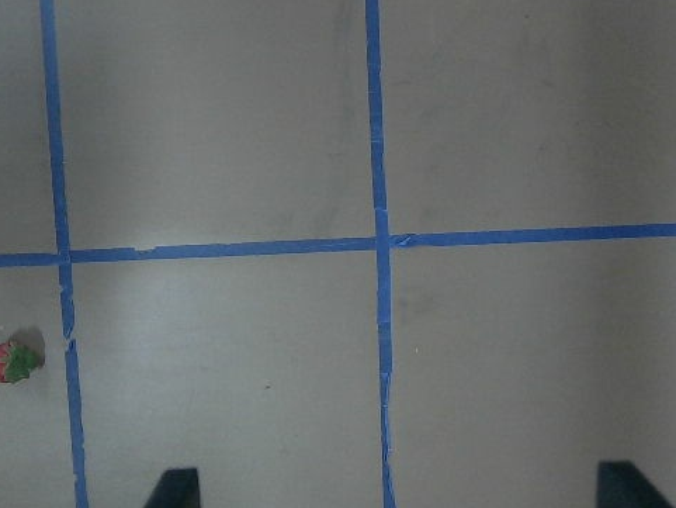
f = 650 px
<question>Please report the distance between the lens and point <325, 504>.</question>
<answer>~52.3 cm.</answer>
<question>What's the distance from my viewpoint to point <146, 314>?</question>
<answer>~50.7 cm.</answer>
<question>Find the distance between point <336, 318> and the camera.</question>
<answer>~50.7 cm.</answer>
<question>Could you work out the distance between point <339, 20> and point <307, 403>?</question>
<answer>~29.3 cm.</answer>
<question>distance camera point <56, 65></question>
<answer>~48.7 cm.</answer>
